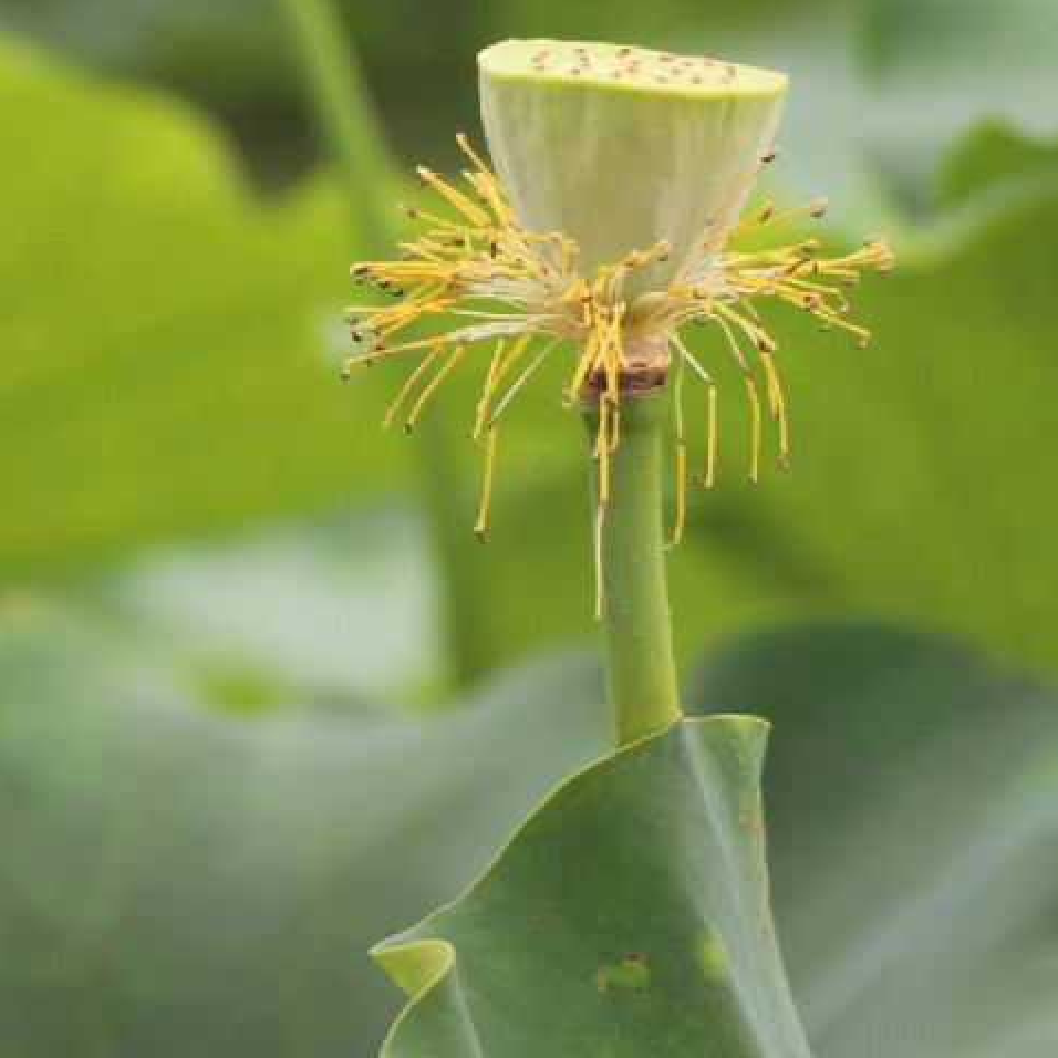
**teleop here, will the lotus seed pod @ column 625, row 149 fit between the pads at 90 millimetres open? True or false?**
True

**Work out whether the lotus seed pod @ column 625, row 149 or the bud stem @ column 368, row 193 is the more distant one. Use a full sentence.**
From the camera's viewpoint, the farther of the lotus seed pod @ column 625, row 149 and the bud stem @ column 368, row 193 is the bud stem.

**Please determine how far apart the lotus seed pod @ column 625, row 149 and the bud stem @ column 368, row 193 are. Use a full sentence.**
The direct distance between the lotus seed pod @ column 625, row 149 and the bud stem @ column 368, row 193 works out to 406 millimetres.

